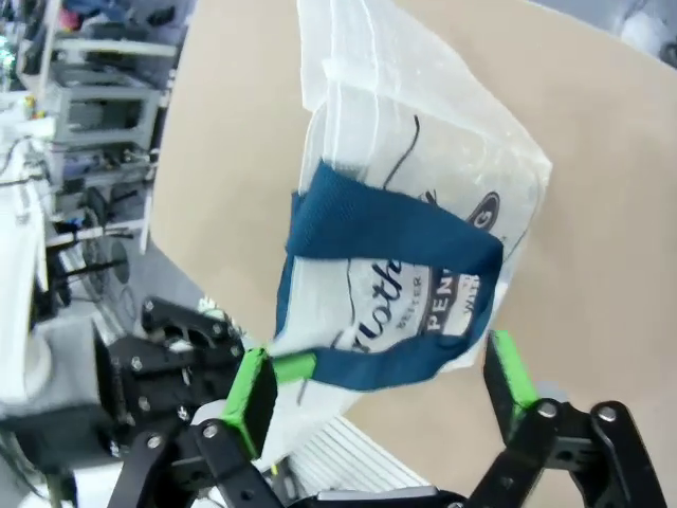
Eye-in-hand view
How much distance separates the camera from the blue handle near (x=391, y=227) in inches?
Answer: 7.1
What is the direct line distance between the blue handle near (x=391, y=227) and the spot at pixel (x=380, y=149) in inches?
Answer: 1.5
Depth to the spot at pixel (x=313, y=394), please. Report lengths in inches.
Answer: 10.3
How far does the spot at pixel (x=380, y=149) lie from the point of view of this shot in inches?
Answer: 6.3
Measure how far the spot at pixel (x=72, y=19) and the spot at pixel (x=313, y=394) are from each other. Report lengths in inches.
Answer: 124.4
